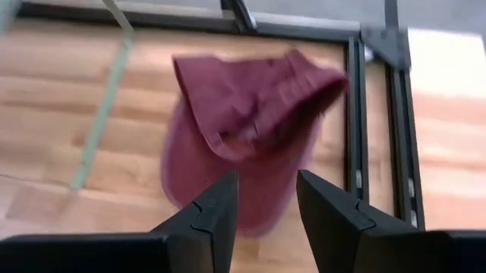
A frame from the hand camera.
<question>is the hat more right than the gripper fingers
[1] No [2] Yes</question>
<answer>1</answer>
<question>How far in the gripper's pointing direction does the hat lie beyond the fingertips?
[1] 39 centimetres [2] 17 centimetres [3] 26 centimetres [4] 60 centimetres</question>
<answer>2</answer>
